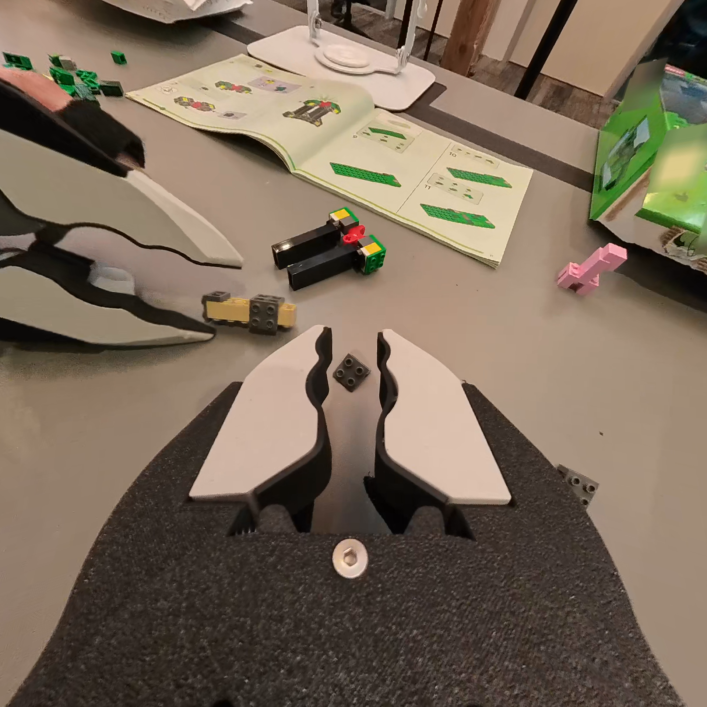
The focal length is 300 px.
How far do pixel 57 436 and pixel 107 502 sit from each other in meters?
0.04

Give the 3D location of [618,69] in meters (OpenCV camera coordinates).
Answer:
(2.187, -2.345, 2.452)

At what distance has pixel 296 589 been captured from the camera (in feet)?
0.15

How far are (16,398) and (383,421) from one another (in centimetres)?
18.4

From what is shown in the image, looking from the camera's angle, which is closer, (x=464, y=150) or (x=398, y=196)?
(x=398, y=196)

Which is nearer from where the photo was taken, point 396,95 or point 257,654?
point 257,654

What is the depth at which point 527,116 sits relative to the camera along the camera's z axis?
0.41 meters

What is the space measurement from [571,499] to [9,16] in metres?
0.66

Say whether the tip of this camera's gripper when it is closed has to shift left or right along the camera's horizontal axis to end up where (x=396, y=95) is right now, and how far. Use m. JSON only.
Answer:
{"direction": "right", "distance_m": 0.054}

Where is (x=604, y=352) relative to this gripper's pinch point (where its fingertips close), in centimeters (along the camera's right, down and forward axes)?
(18.2, 0.9, 7.2)

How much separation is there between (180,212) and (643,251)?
392 mm

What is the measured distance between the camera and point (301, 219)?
0.789 ft

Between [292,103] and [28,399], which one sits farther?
[292,103]

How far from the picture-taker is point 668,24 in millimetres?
2284

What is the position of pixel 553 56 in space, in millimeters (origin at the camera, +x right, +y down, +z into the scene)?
(1733, -2575, 2569)

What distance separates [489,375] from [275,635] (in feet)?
0.60

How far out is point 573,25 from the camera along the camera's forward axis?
7.870 ft

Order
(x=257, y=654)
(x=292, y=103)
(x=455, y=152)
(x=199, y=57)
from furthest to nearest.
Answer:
(x=199, y=57), (x=455, y=152), (x=292, y=103), (x=257, y=654)

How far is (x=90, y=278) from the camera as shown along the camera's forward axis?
166mm

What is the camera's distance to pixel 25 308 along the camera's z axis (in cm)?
12.8

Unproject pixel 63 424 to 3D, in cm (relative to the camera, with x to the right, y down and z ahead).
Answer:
(-13.9, 3.4, 14.2)

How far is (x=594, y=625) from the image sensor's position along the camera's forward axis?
4.5 cm

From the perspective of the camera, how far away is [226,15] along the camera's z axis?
43.5 cm

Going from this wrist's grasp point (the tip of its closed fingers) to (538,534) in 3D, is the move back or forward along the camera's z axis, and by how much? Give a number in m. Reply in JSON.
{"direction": "back", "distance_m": 0.087}

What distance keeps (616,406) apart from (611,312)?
88mm

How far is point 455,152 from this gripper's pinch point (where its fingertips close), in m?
0.30

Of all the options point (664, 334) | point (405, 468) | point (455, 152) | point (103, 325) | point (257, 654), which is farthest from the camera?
point (455, 152)
